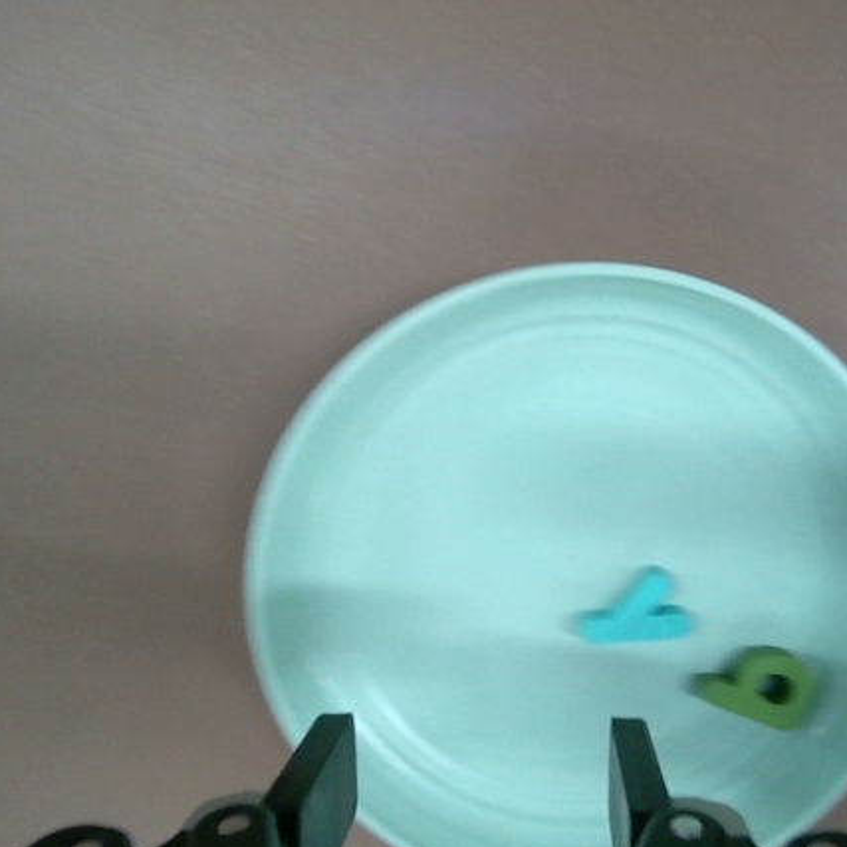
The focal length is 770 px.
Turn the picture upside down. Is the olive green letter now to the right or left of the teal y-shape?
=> left
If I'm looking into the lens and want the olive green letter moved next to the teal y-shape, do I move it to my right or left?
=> right
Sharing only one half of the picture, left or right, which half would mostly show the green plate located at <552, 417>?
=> right
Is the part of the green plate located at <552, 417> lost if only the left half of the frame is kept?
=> yes
